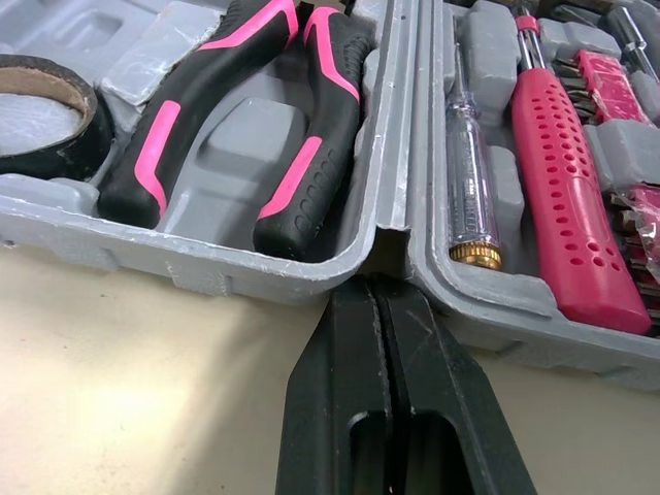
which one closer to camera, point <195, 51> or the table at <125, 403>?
the table at <125, 403>
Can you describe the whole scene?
An open grey tool case sits on a pale surface, with tools fitted into both halves. The left half holds a black-and-pink handled tool and a roll of black tape, while the right half holds a clear-handled screwdriver, a pinkish-red handled tool and small bits. Black gripper jaws reach in from the bottom of the view.
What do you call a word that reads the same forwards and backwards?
A palindrome
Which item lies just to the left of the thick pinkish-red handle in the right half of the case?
A clear-handled screwdriver
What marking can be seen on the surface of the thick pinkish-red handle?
It is dotted with rows of small, dark, roundish dimples or holes.
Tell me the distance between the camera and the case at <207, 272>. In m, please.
Somewhere near 0.077 meters.
